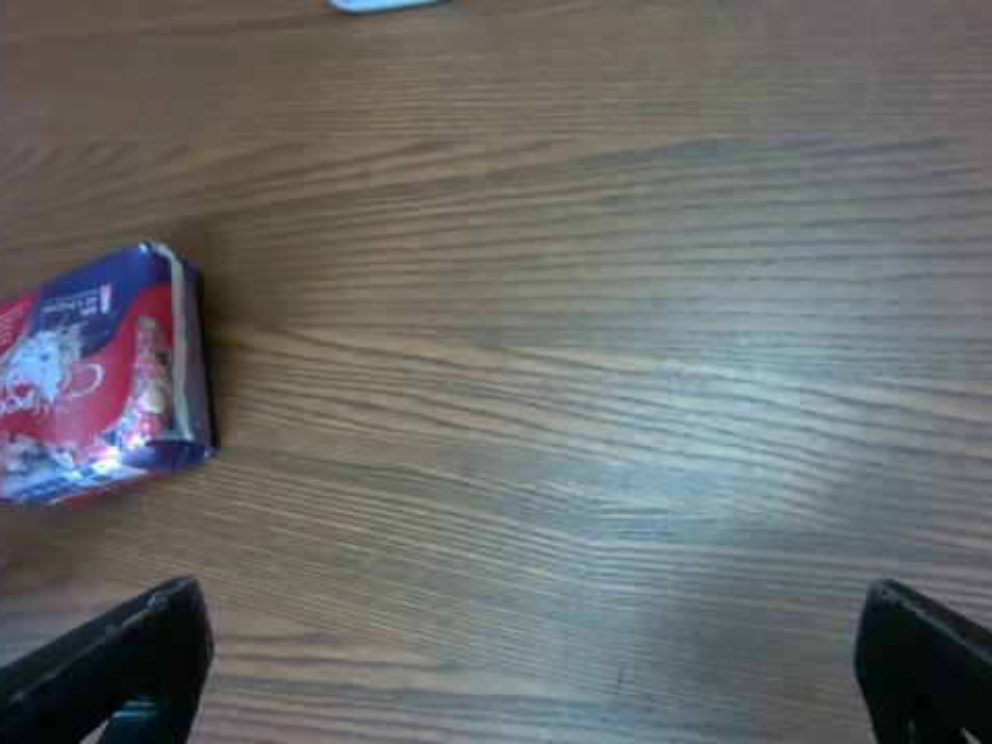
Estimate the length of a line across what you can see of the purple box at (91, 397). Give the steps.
Physical size ≈ 12.6 cm
Edges: (80, 268), (100, 491)
Size in the image = sqrt((100 - 80)^2 + (491 - 268)^2) = 224 px
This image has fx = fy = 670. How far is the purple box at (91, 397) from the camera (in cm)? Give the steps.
Depth = focal length * physical size / size in the image = 670 * 12.6 / 224 = 37.7 cm
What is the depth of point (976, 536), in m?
0.285
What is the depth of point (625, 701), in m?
0.311
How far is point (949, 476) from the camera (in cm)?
29.2
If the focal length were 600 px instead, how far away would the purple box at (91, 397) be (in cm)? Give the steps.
Depth = focal length * physical size / size in the image = 600 * 12.6 / 224 = 33.8 cm
